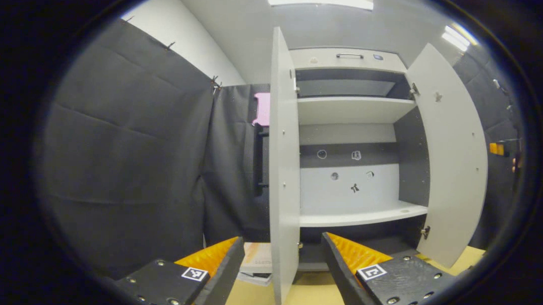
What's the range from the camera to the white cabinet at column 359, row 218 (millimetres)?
Its depth is about 437 millimetres.

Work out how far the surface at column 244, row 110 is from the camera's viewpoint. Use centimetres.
I'd say 134.3 centimetres.

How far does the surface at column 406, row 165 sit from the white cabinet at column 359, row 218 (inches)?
It comes to 17.5 inches.

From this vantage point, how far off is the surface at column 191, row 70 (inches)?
About 45.9 inches from the camera.

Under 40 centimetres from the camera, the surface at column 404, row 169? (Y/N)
N

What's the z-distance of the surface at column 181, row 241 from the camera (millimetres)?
778 millimetres, roughly.

